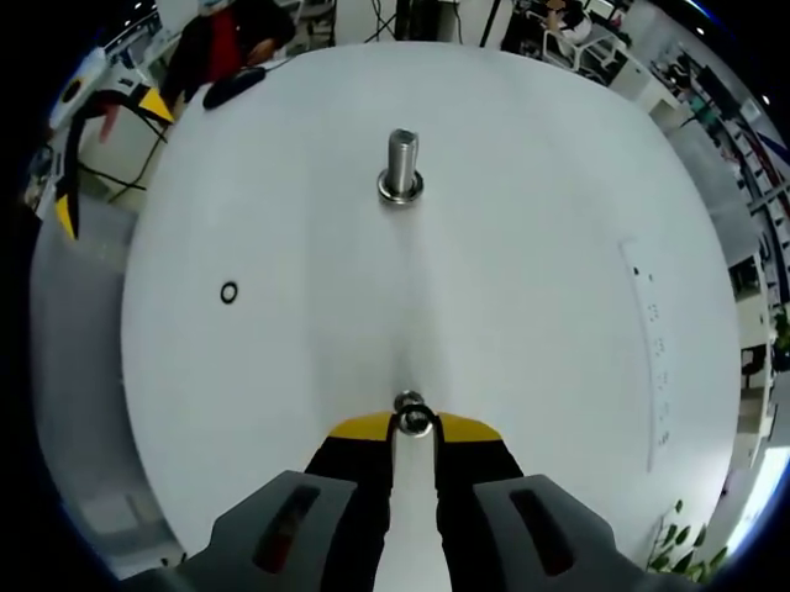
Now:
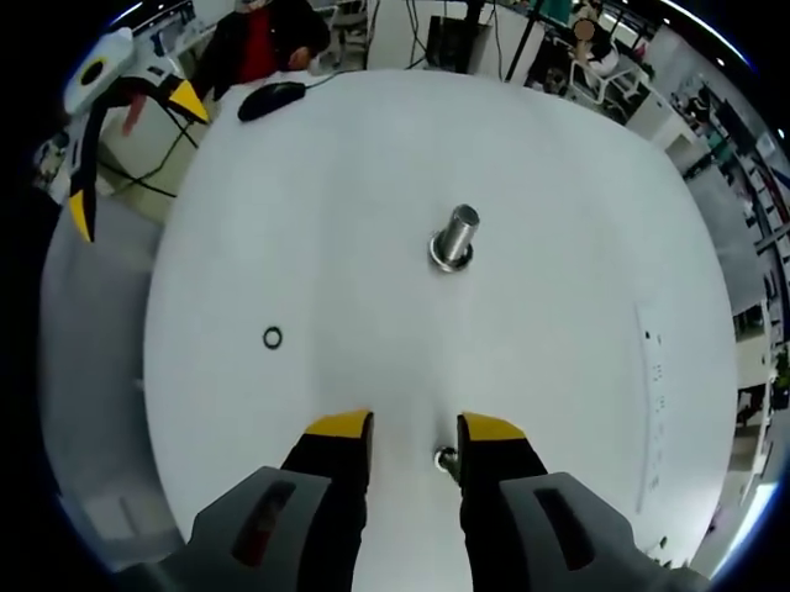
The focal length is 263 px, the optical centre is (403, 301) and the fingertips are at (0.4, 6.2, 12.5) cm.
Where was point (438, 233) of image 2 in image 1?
[386, 171]
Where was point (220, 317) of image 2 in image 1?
[186, 285]
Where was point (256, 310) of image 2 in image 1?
[219, 273]
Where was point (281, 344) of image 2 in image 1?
[236, 298]
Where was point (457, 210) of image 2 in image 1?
[392, 135]
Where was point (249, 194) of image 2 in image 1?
[213, 170]
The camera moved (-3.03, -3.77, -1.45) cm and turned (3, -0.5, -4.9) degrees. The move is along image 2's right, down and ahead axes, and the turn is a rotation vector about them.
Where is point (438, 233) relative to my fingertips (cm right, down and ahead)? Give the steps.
Match in image 1: (386, 171)
Lens distortion: too large to triangulate
Depth by eye ≈ 20.7 cm
Right of the camera ≈ 2.9 cm
Down from the camera ≈ -5.5 cm
From the fingertips = (right, down, depth) − fingertips = (2.9, -5.5, 20.7) − (0.4, 6.2, 12.5) = (2.5, -11.7, 8.2) cm
Would closing now pinch that exact spot? no
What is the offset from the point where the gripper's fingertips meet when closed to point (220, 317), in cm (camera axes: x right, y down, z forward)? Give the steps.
Match in image 1: (186, 285)
Lens distortion: too large to triangulate
Depth by eye ≈ 19.5 cm
Right of the camera ≈ -16.5 cm
Down from the camera ≈ 1.4 cm
From the fingertips = (right, down, depth) − fingertips = (-16.5, 1.4, 19.5) − (0.4, 6.2, 12.5) = (-16.9, -4.8, 7.0) cm
Would closing now pinch that exact spot? no
